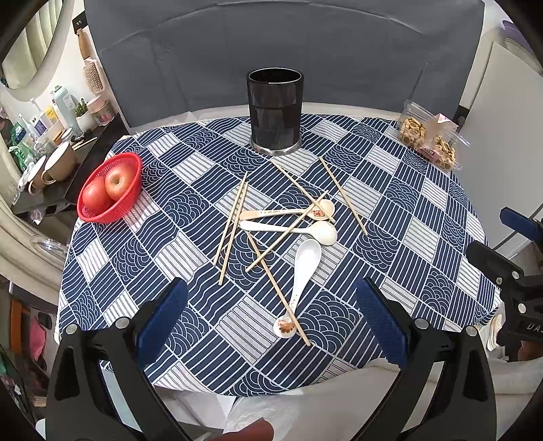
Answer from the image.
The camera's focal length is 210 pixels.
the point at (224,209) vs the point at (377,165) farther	the point at (377,165)
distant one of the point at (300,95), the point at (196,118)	the point at (196,118)
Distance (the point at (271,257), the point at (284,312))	83mm
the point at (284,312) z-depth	262mm
